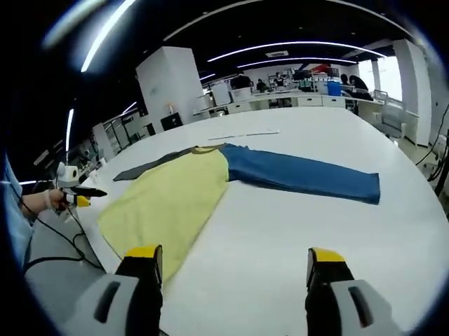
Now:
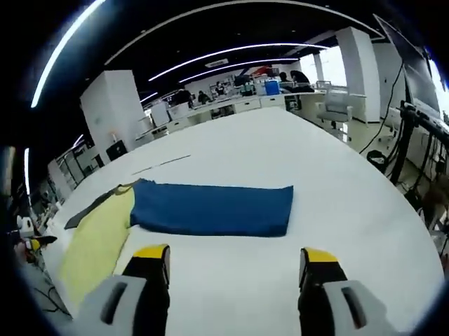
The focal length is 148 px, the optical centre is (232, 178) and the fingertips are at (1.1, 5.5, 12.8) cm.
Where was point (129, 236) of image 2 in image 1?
[228, 189]
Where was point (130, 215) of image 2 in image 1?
[228, 171]
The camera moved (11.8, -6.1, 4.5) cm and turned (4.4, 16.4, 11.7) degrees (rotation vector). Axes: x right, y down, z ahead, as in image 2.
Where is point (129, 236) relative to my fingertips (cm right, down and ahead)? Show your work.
Same point in image 1: (228, 189)
Lens distortion: too large to triangulate
Estimated depth ≈ 21.8 cm
Right of the camera ≈ -19.7 cm
Down from the camera ≈ 11.2 cm
From the fingertips = (right, down, depth) - fingertips = (-19.7, 11.2, 21.8) - (1.1, 5.5, 12.8) = (-20.8, 5.7, 9.0) cm
Between the fingers? no
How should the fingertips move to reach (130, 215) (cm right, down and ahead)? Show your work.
Same point in image 1: (228, 171)
Lens distortion: too large to triangulate
Estimated depth ≈ 25.1 cm
Right of the camera ≈ -21.5 cm
Down from the camera ≈ 7.8 cm
From the fingertips = (right, down, depth) - fingertips = (-21.5, 7.8, 25.1) - (1.1, 5.5, 12.8) = (-22.6, 2.3, 12.3) cm
Between the fingers? no
